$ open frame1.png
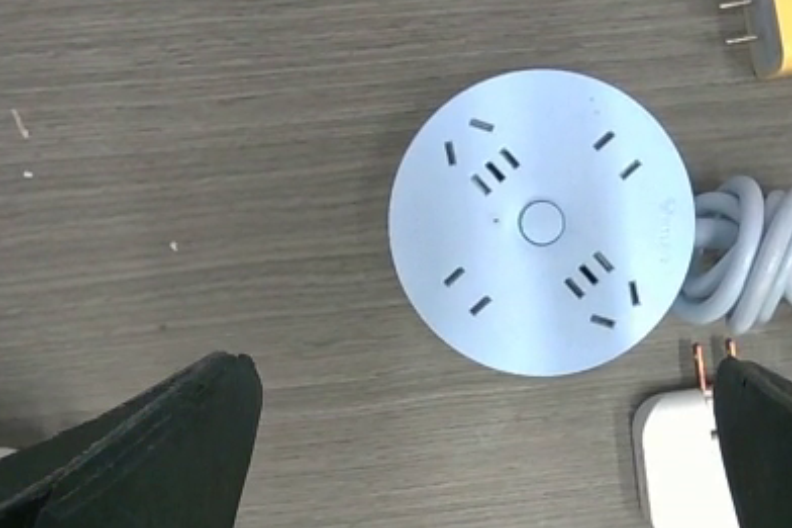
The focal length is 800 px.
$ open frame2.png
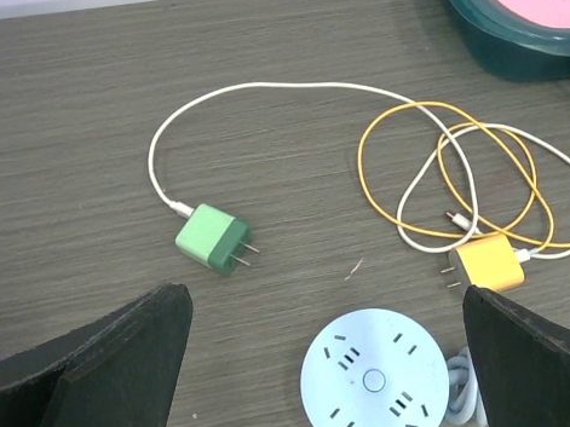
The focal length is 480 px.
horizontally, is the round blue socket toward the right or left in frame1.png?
Right.
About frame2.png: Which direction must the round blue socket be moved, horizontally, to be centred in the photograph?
Left.
